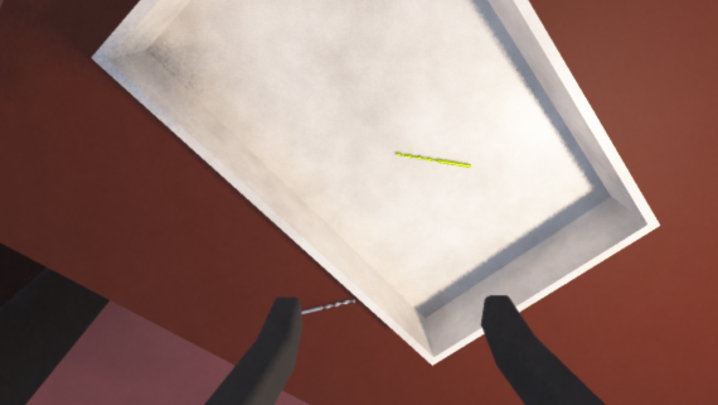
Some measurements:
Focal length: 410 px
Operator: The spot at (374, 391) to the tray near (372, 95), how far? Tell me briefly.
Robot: Roughly 29.1 cm.
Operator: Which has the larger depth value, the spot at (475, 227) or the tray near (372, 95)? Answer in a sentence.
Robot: That's the spot at (475, 227).
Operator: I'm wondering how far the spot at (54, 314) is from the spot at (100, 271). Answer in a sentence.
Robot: I'd say 22.9 cm.
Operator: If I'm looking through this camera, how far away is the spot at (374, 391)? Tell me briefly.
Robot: Close to 40.9 cm.
